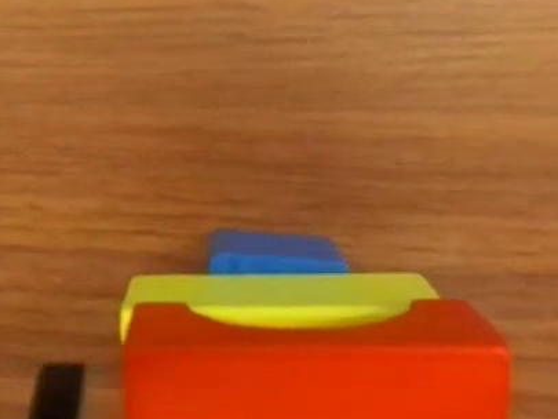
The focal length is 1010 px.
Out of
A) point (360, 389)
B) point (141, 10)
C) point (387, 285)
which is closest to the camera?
point (360, 389)

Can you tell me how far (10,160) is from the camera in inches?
9.48

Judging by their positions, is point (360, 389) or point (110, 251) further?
point (110, 251)

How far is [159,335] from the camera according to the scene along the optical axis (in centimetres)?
16.5

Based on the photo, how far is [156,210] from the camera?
24.4 centimetres

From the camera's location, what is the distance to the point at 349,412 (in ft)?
0.521

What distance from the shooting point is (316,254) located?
0.751ft

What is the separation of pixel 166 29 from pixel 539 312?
0.370 feet

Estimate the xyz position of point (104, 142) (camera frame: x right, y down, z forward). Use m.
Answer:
(-0.042, -0.016, 0.242)

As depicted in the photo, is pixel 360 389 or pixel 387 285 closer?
pixel 360 389

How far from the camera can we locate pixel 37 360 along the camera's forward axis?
0.810 ft

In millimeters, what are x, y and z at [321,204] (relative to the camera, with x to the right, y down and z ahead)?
(10, -1, 247)

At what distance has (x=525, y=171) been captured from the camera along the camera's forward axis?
0.249 m

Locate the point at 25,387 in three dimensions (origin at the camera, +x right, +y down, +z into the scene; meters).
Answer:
(-0.064, 0.045, 0.247)

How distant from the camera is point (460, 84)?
0.805ft

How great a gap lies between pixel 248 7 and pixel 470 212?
0.235 feet

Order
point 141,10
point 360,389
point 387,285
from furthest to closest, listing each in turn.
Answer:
1. point 141,10
2. point 387,285
3. point 360,389

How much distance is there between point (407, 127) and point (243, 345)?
0.333ft

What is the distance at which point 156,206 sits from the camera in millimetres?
244

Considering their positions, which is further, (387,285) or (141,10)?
(141,10)

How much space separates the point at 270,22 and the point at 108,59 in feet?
0.128

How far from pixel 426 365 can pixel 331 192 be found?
0.093 meters
